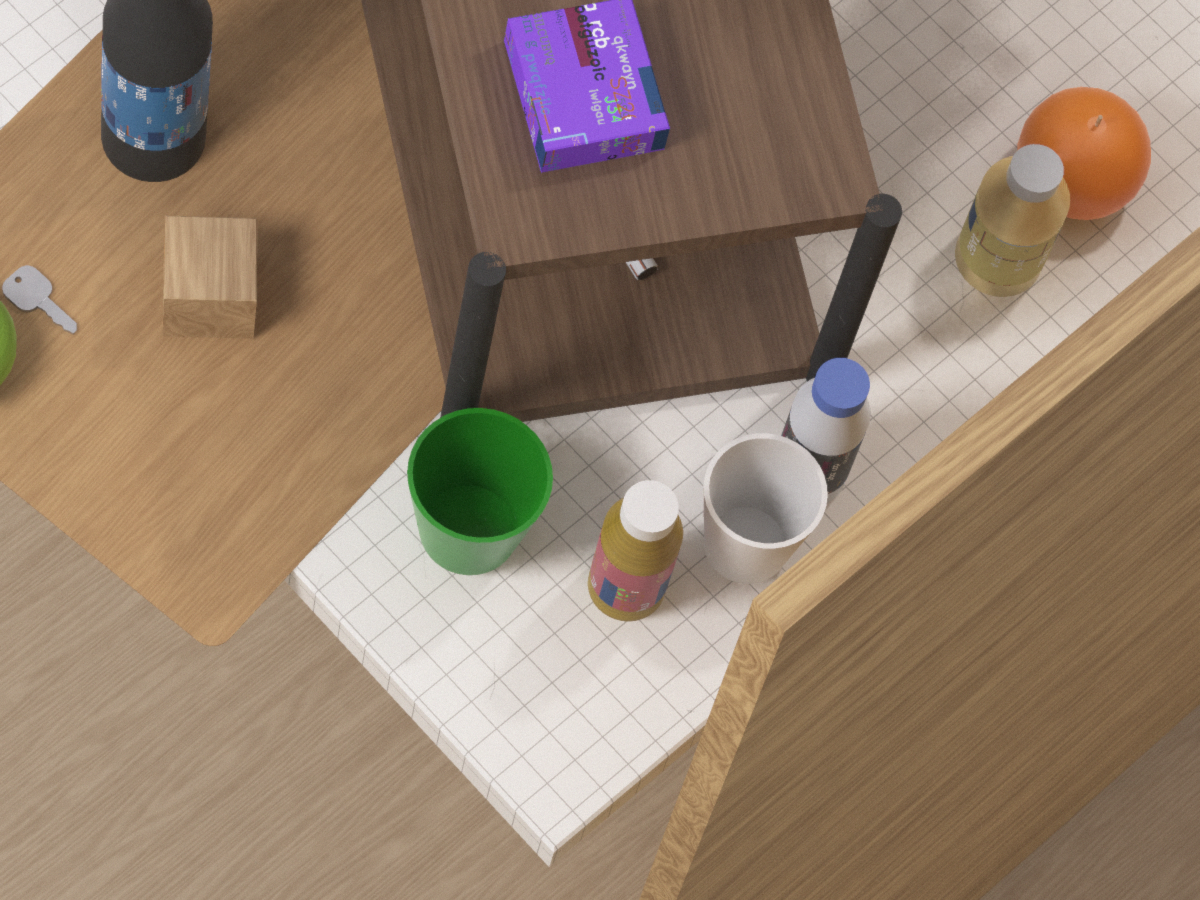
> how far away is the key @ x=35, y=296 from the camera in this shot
2.54 m.
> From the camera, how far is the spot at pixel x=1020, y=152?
2.52 m.
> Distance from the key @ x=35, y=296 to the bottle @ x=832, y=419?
0.46 m.
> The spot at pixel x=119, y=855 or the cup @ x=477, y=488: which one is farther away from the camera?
The spot at pixel x=119, y=855.
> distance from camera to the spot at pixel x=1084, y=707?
2.93 m.
